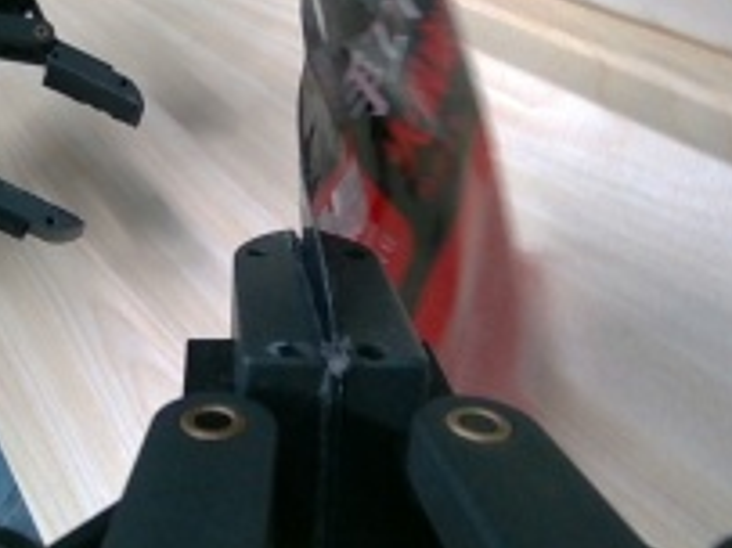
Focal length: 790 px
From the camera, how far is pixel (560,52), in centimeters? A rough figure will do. 27 centimeters
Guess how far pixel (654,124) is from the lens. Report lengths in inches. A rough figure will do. 10 inches
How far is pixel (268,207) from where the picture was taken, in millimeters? 303 millimeters
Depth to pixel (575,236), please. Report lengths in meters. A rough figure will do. 0.24 meters
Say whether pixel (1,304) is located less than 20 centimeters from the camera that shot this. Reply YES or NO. NO
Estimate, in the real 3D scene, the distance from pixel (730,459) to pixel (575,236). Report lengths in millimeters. 72 millimeters
